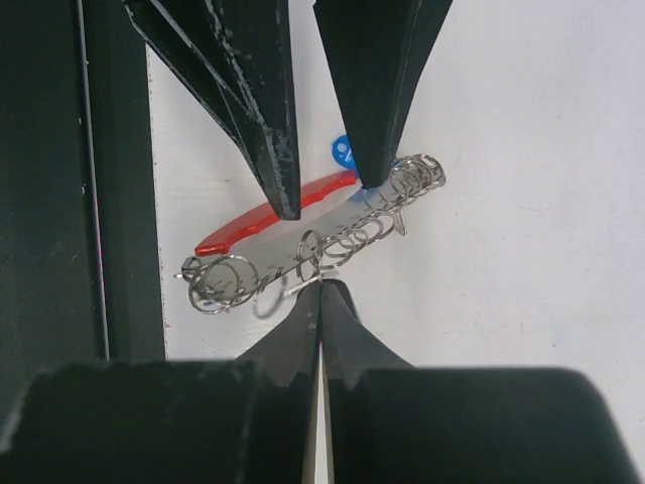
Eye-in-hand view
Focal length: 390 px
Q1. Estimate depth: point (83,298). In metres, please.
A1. From the lens, point (83,298) is about 0.235 m away.

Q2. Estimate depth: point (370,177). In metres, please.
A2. From the lens, point (370,177) is about 0.145 m away.

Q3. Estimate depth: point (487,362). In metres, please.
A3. From the lens, point (487,362) is about 0.310 m away.

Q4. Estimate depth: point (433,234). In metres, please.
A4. From the lens, point (433,234) is about 0.291 m away.

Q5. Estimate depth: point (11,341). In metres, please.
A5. From the lens, point (11,341) is about 0.226 m away.

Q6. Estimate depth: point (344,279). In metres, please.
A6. From the lens, point (344,279) is about 0.276 m away.

